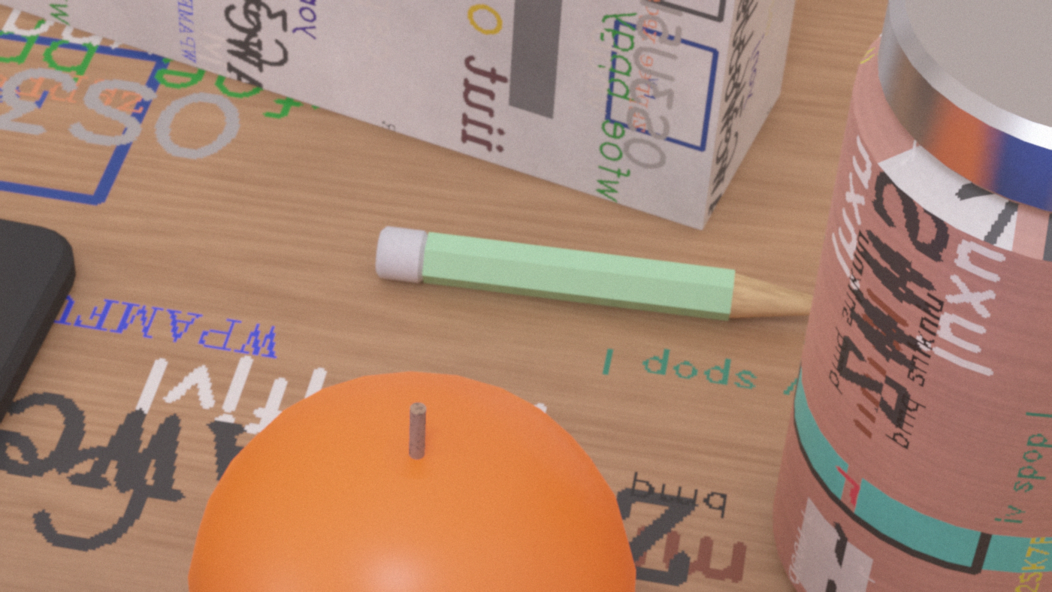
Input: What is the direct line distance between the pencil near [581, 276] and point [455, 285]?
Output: The distance is about 27 mm.
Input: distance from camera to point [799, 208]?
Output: I'd say 500 mm.
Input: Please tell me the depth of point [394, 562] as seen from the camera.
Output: Looks like 342 mm.
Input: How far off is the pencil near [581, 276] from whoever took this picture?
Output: Around 468 mm.
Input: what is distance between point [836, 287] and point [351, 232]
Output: Around 145 mm.
